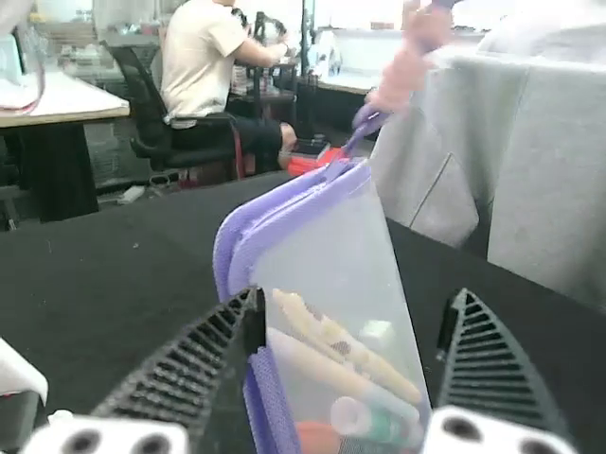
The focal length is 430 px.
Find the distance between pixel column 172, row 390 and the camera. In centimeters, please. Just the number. 9.0
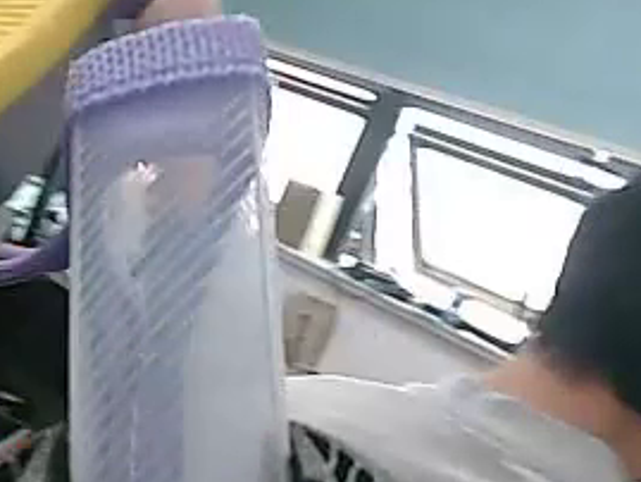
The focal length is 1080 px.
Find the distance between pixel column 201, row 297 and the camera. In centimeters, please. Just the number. 13.6
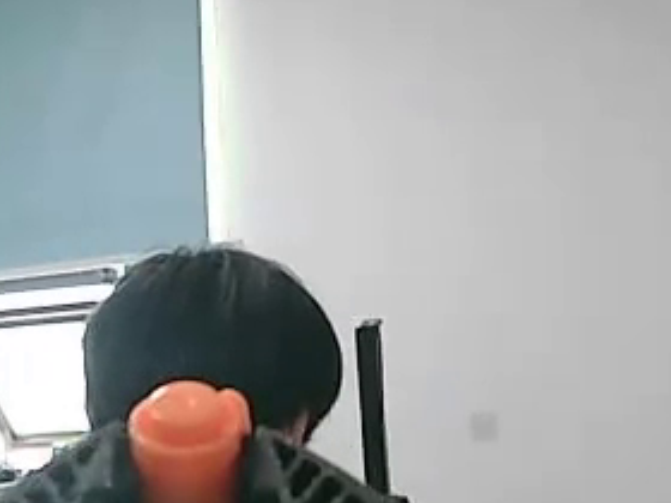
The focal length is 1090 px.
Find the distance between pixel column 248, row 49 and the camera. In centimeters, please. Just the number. 226.6
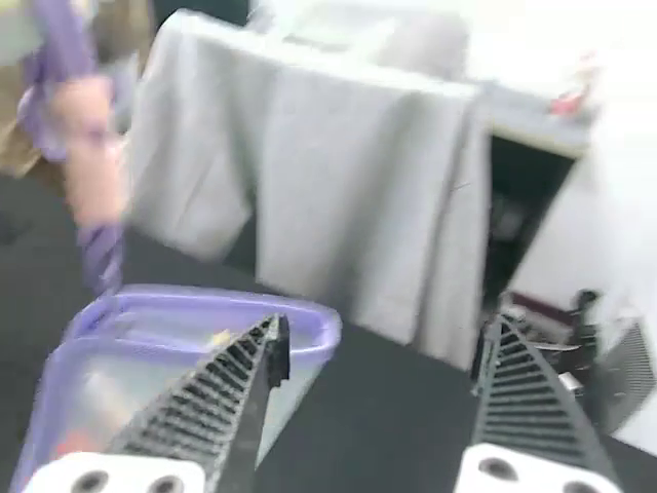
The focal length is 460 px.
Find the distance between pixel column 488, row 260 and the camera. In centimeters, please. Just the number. 184.6
